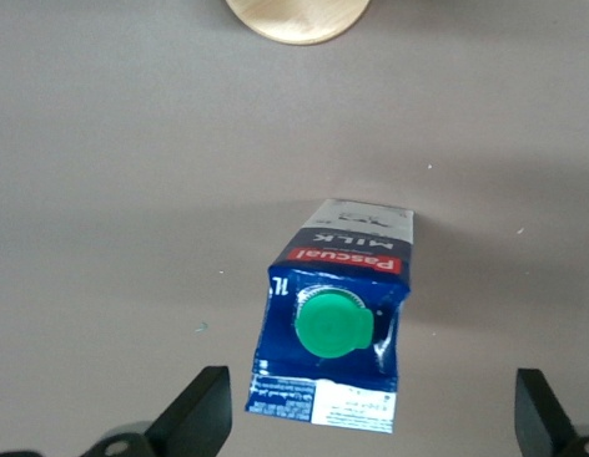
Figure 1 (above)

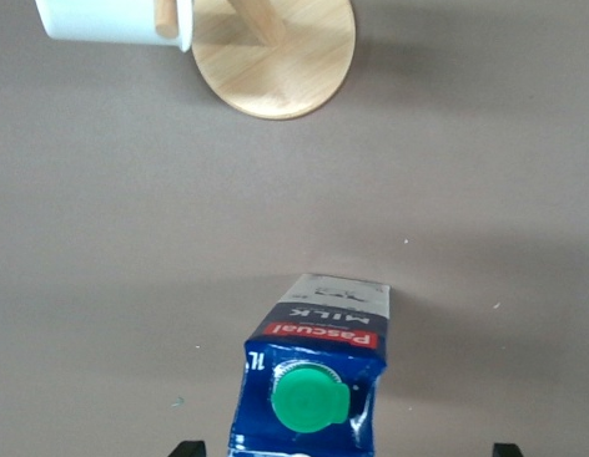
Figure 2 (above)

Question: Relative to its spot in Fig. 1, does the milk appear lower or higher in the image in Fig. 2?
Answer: lower

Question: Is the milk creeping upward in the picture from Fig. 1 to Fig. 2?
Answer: no

